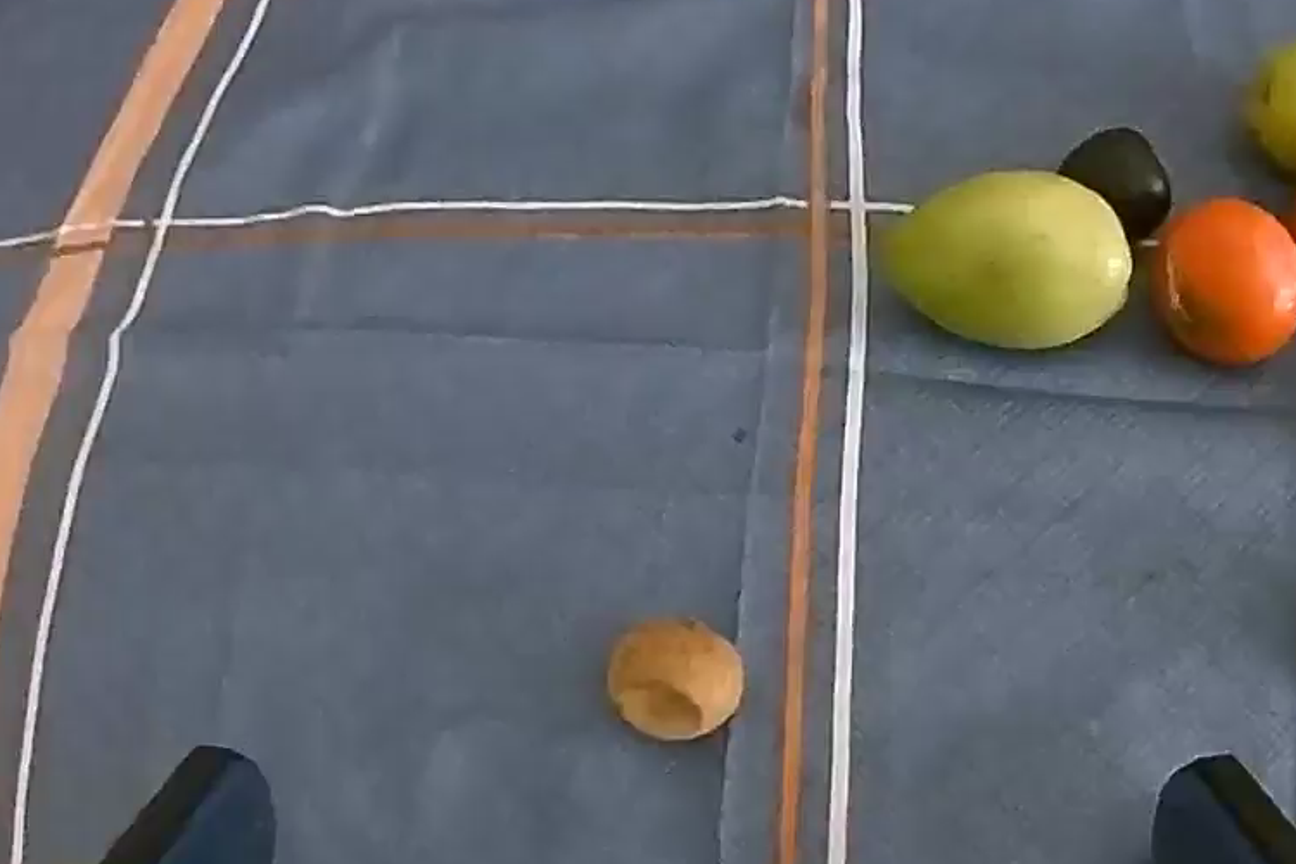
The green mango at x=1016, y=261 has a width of 38 mm.
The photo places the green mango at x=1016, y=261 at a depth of 209 mm.
